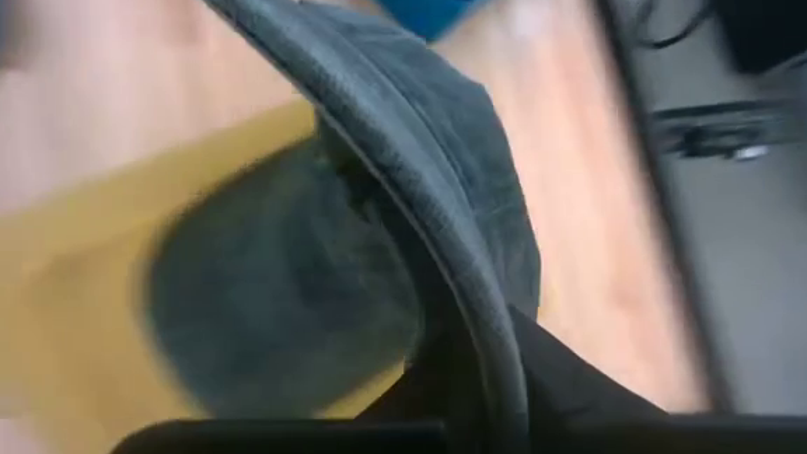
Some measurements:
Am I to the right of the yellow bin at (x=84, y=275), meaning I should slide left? Yep.
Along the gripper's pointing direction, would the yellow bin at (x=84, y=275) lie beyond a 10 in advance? Nope.
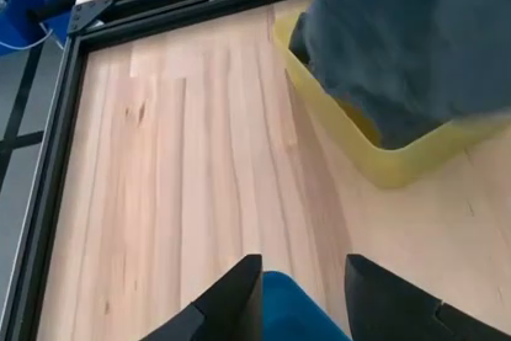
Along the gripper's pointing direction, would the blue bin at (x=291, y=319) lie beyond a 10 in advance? Nope.
